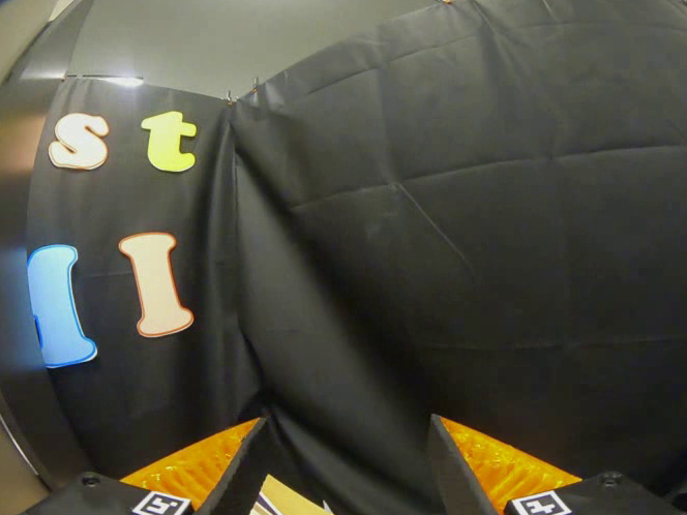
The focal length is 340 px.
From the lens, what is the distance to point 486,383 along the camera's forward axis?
530mm

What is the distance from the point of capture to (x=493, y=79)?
534 mm

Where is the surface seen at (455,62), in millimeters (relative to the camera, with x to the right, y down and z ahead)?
(241, -498, 582)

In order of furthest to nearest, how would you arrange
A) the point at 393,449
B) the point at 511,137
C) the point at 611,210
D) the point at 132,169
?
1. the point at 132,169
2. the point at 393,449
3. the point at 511,137
4. the point at 611,210

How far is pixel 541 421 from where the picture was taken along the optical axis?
17.90 inches

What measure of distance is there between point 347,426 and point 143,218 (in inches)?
32.65

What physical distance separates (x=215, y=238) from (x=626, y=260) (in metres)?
1.035

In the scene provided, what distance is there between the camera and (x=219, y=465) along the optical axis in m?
0.089

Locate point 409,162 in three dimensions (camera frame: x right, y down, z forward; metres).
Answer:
(0.134, -0.224, 0.647)

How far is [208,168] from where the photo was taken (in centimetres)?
101.9

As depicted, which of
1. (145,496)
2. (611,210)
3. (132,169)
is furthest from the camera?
(132,169)

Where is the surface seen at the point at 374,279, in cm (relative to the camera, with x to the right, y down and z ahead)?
(6.4, 5.2, 68.3)

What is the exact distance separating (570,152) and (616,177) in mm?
96

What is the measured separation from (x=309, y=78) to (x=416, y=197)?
0.592 meters

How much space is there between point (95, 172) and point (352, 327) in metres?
0.840

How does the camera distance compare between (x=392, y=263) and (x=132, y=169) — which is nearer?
(x=392, y=263)

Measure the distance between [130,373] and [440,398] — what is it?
72.2 centimetres

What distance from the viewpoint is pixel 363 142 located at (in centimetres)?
72.1

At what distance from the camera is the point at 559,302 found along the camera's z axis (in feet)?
1.519

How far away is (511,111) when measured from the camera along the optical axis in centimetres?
51.4

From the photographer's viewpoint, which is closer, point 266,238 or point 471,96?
point 471,96

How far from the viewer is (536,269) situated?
19.30 inches

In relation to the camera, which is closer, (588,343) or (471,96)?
(588,343)
